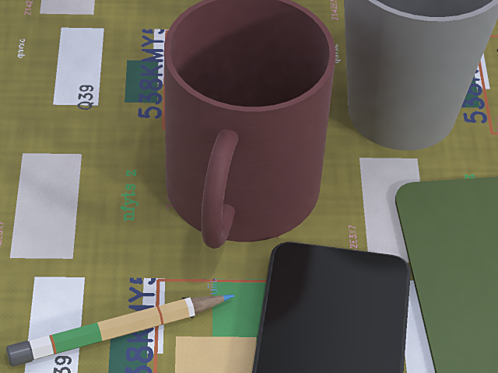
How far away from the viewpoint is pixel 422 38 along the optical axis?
68.6cm

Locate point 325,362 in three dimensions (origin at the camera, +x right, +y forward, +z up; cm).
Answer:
(3.7, 66.3, -8.5)

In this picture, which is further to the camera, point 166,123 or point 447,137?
point 447,137

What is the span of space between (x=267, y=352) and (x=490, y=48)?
26.3cm

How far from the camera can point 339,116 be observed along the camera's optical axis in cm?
78.1

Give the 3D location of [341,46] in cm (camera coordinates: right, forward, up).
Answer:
(5.5, 81.9, 8.4)

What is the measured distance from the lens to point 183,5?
837 mm

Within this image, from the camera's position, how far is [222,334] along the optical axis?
681 mm

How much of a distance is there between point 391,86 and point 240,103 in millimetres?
87

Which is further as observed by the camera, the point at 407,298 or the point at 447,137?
the point at 447,137

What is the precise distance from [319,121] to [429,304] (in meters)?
0.109

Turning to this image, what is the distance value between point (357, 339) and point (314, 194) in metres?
0.091

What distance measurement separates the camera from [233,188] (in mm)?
688

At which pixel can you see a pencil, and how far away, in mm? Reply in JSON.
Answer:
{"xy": [110, 329], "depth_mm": 669}

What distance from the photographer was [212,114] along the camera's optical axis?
65.2 cm

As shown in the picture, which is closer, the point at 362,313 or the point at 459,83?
the point at 362,313

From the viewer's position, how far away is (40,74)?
794mm

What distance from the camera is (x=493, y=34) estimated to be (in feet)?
2.724
